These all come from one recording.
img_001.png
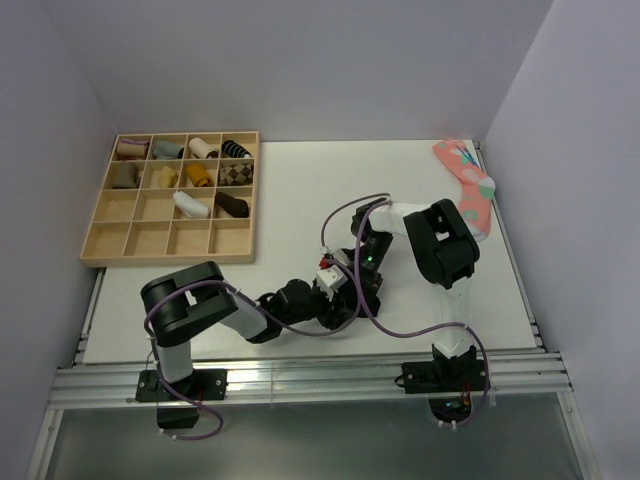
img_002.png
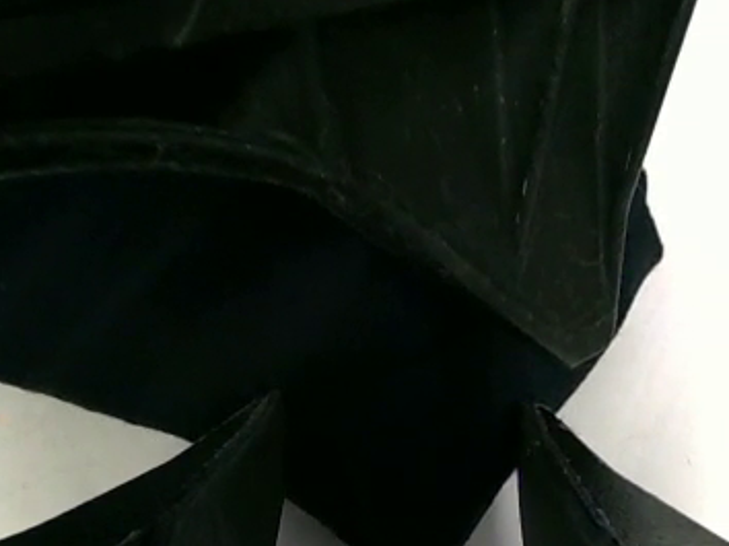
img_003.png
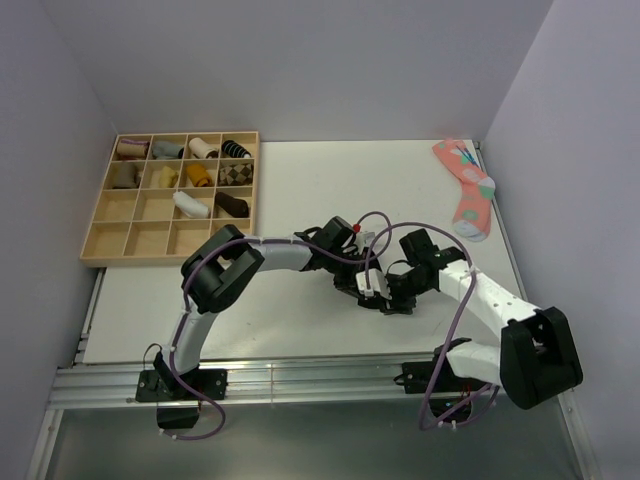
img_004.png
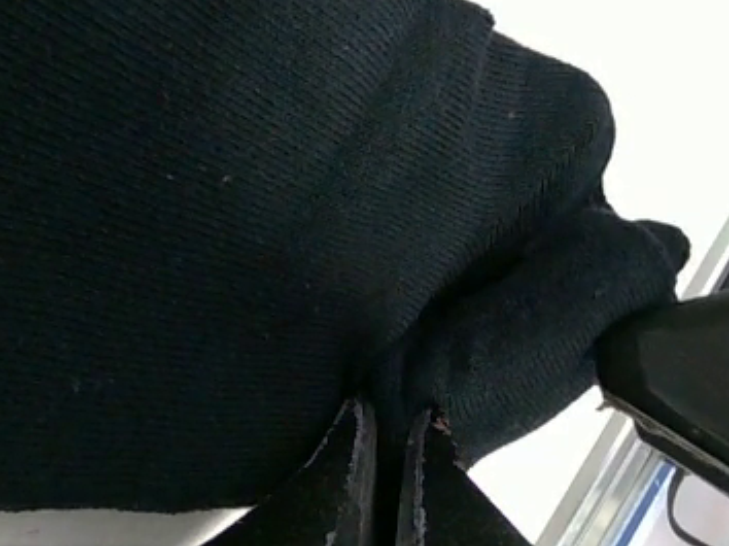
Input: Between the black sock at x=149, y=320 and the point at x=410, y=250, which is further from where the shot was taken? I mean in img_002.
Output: The black sock at x=149, y=320
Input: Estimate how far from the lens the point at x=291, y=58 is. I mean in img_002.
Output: ~8.9 centimetres
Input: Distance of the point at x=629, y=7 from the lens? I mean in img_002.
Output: ~11.4 centimetres
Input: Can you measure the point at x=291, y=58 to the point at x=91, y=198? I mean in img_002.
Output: ~8.5 centimetres
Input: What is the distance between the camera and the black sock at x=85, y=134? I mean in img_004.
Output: ~9.6 centimetres
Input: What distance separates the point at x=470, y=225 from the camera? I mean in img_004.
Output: ~14.6 centimetres
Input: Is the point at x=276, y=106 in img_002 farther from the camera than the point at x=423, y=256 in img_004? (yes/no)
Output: No
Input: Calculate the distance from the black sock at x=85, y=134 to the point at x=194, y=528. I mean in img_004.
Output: ~7.3 centimetres
